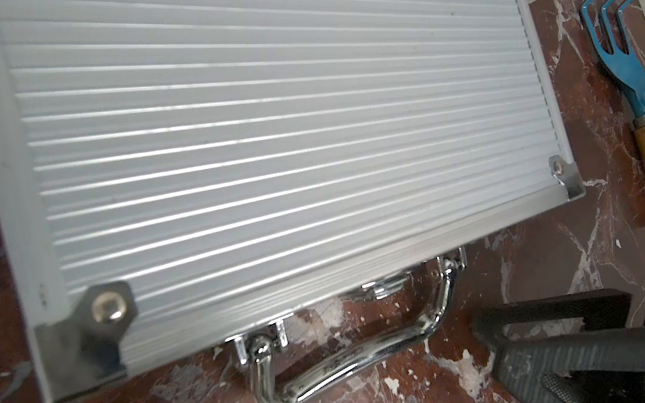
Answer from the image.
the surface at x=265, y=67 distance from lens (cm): 12.9
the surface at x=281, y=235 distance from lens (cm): 11.9
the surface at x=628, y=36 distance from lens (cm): 37.0
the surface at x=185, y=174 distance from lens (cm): 11.1
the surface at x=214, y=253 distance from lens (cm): 10.9
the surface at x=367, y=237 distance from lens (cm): 13.1
